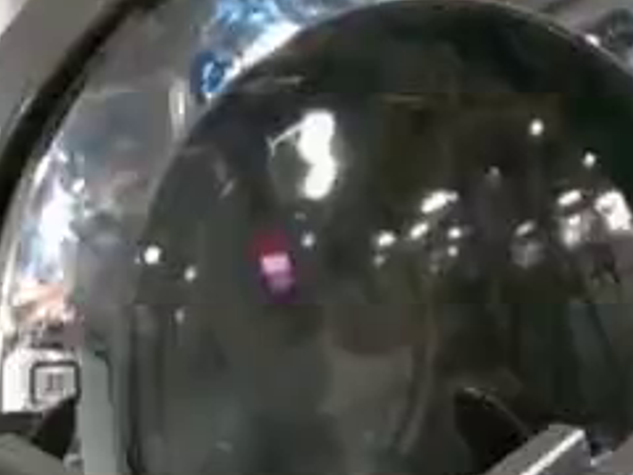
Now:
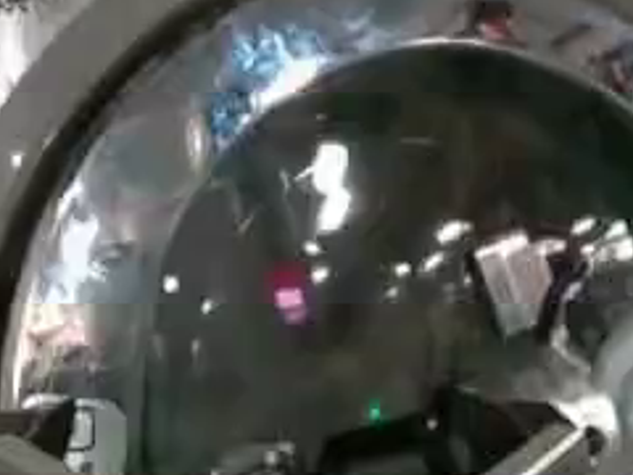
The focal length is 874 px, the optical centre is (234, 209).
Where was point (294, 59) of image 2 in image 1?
[282, 11]
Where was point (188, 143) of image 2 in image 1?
[171, 99]
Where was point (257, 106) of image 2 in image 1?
[243, 61]
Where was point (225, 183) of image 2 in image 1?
[208, 145]
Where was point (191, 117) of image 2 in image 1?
[175, 72]
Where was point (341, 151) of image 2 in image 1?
[327, 115]
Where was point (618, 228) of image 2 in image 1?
[609, 198]
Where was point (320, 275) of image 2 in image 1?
[306, 243]
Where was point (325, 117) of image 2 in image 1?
[309, 77]
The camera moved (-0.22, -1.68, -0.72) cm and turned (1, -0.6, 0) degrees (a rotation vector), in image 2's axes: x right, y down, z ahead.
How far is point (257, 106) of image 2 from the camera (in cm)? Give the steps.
Match in image 1: (243, 61)
Lens distortion: small
Without the rotation = (243, 61) rotated by (-1, 0.6, 0) degrees = (252, 77)
Shift in y = 77 − 106 = -29 px
Pixels from centre = 77 − 209 = -132 px
Depth = (focal length × move down − pixels from centre × move ahead) ÷ shift = (874 × (-1.68) − (-132) × (-0.72)) ÷ (-29) = (-1468.32 − 95.04) ÷ (-29) = -1563.36 ÷ (-29) = 53.9 cm
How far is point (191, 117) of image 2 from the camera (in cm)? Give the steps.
Match in image 1: (175, 72)
Lens distortion: small
Without the rotation = (175, 72) rotated by (-1, 0.6, 0) degrees = (184, 88)
Shift in y = 88 − 117 = -29 px
Pixels from centre = 88 − 209 = -121 px
Depth = (focal length × move down − pixels from centre × move ahead) ÷ shift = (874 × (-1.68) − (-121) × (-0.72)) ÷ (-29) = (-1468.32 − 87.12) ÷ (-29) = -1555.44 ÷ (-29) = 53.6 cm
